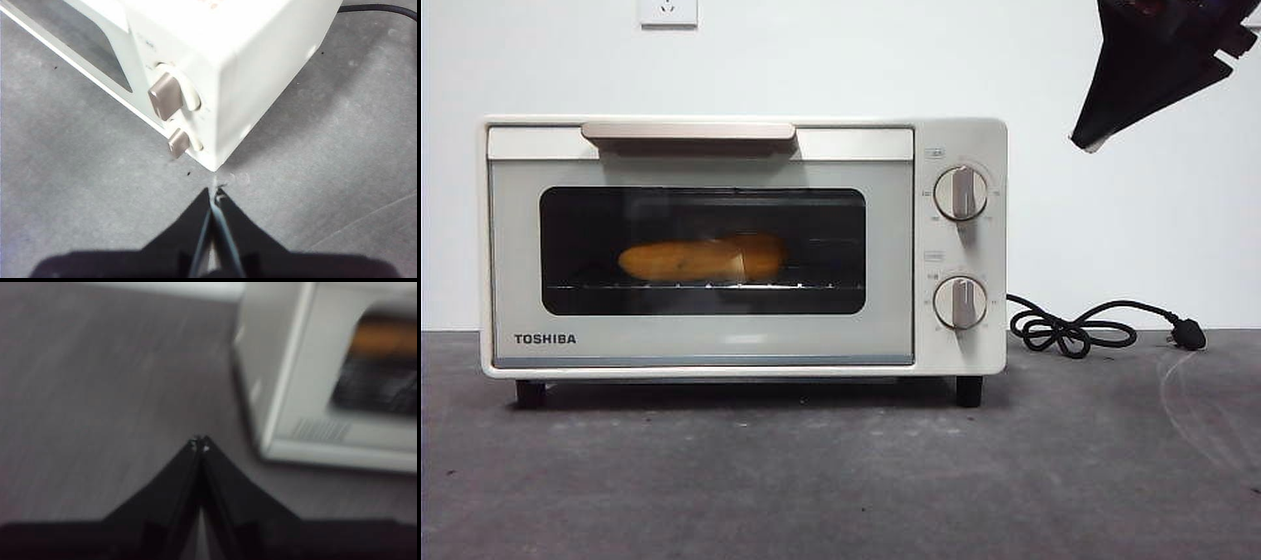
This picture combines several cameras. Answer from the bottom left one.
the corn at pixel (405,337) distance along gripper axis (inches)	4.9
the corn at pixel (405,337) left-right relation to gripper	right
